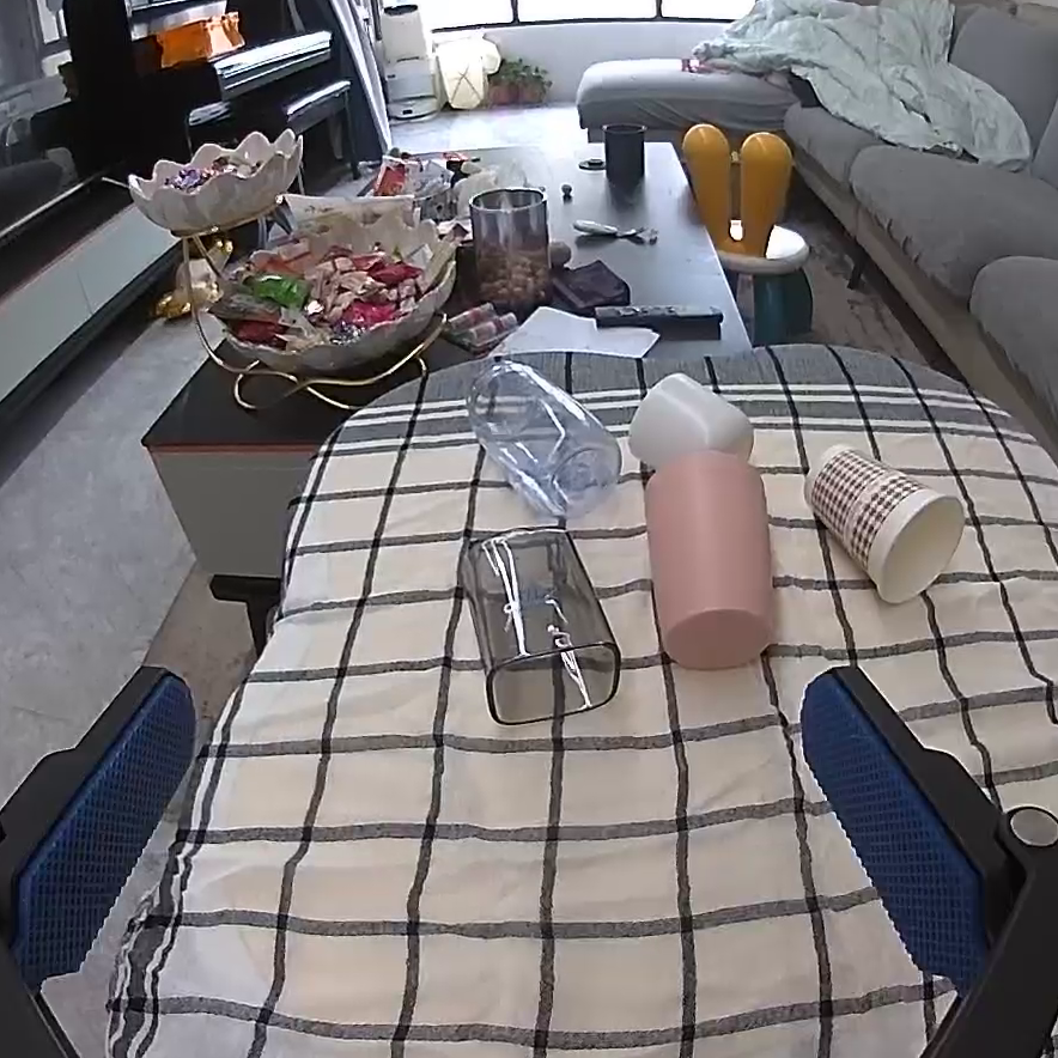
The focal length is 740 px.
Does the pink cup at (709, 535) surpass 3.1 centimetres in width?
a: Yes
b: No
a
Guess how far the patterned paper cup at (901, 529) is from the lens.
a: 18.3 centimetres
b: 13.0 centimetres
c: 36.2 centimetres
d: 25.7 centimetres
c
Compare the depth of the white cup at (682, 415) and the pink cup at (709, 535). Which is farther?
a: the pink cup
b: the white cup
b
Can you estimate how far the white cup at (682, 415) is from the pink cup at (709, 535)?
a: 11.4 centimetres
b: 5.3 centimetres
a
